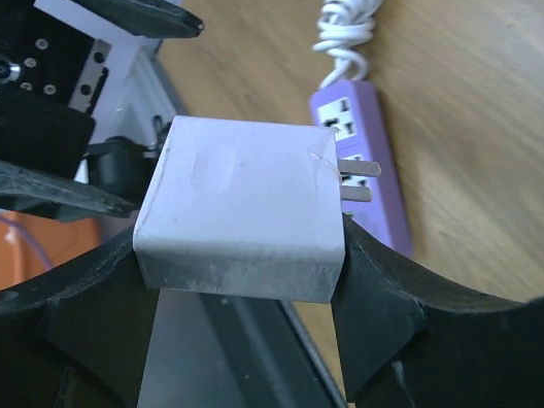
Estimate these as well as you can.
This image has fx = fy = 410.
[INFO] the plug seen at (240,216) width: 5.5 centimetres
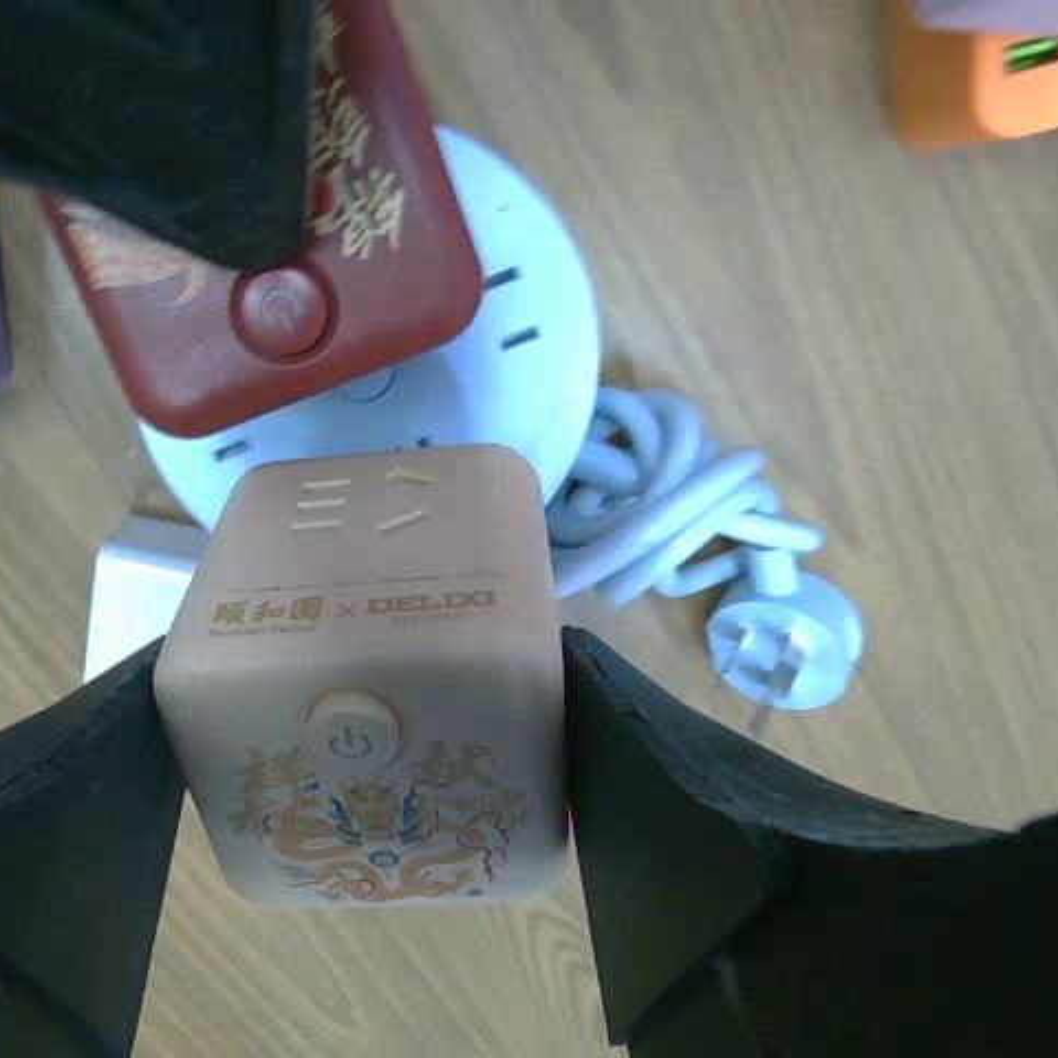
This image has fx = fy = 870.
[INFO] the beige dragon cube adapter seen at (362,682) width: 5.4 centimetres
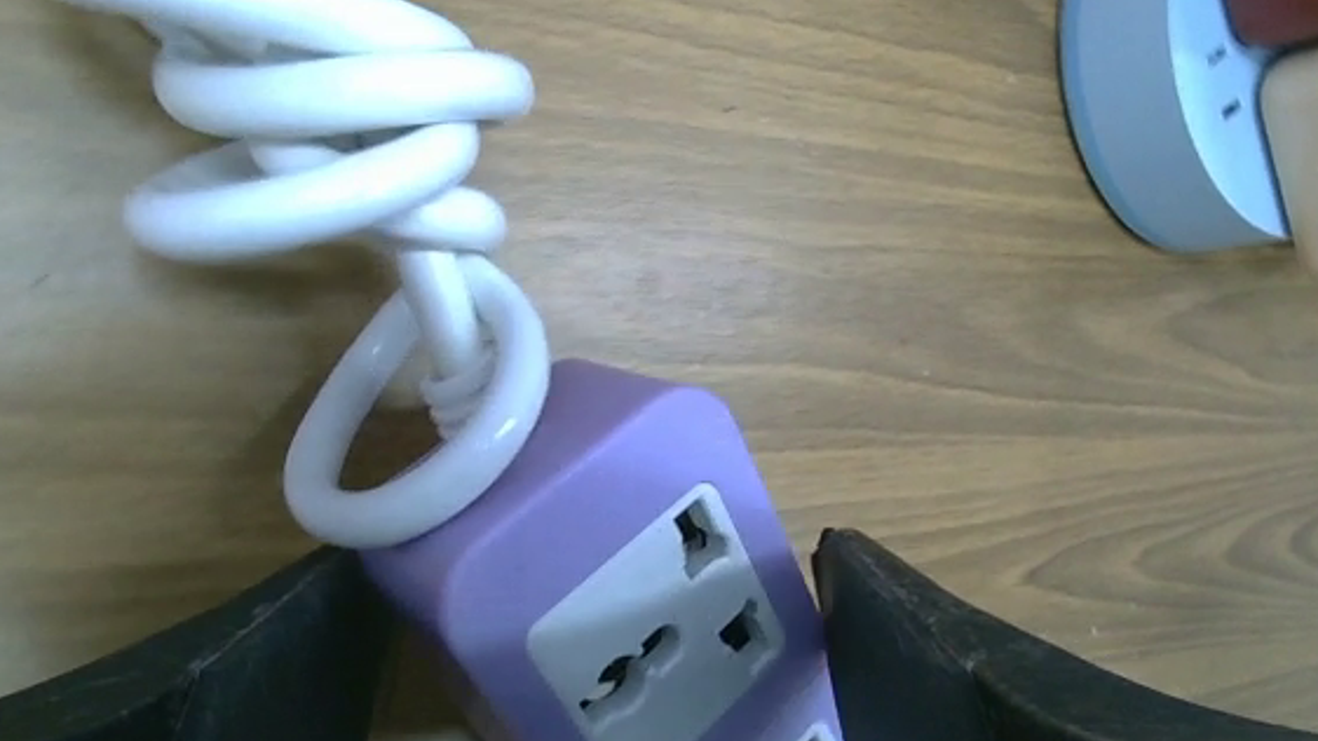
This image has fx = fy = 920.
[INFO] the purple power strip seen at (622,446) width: 4.9 centimetres
